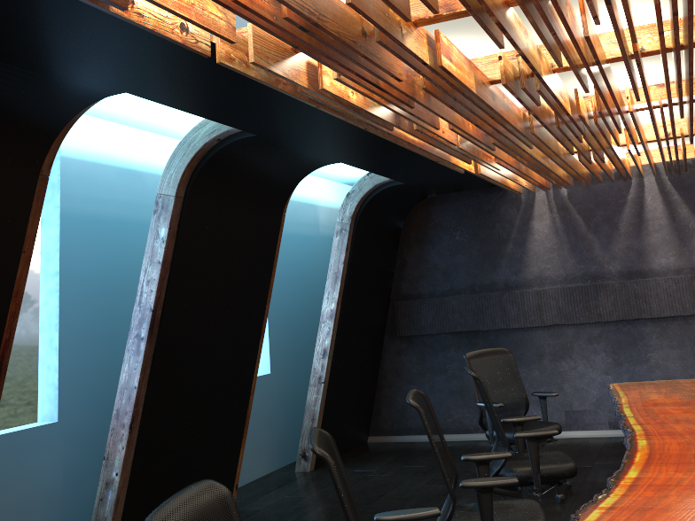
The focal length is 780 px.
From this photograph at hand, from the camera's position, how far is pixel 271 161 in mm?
6657

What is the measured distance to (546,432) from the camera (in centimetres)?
534

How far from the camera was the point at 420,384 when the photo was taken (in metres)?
10.3

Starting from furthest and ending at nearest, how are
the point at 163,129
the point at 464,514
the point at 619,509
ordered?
the point at 163,129, the point at 464,514, the point at 619,509

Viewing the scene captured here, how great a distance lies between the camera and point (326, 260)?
36.5 feet

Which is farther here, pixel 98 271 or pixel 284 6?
pixel 98 271

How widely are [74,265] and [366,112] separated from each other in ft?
10.2

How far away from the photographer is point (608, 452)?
8.55m

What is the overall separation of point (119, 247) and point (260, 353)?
5.38ft

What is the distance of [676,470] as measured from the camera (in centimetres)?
393

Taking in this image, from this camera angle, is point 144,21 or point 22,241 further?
point 22,241

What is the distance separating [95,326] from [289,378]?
344cm

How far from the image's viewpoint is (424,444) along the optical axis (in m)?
10.1

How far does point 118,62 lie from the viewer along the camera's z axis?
12.9ft

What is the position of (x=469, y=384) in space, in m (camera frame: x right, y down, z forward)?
(1.53, 1.53, 10.09)

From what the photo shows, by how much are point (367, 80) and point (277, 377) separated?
6016 mm

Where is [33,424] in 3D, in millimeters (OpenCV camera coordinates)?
(-2386, 1218, 6353)

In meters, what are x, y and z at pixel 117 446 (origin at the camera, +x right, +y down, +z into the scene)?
(-1.67, 1.32, 6.09)

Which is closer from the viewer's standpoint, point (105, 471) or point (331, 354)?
point (105, 471)

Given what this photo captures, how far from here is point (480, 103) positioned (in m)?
4.98

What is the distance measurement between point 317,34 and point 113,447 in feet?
12.9

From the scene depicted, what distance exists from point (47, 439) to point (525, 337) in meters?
5.67

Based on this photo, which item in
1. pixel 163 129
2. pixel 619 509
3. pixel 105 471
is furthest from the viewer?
pixel 163 129
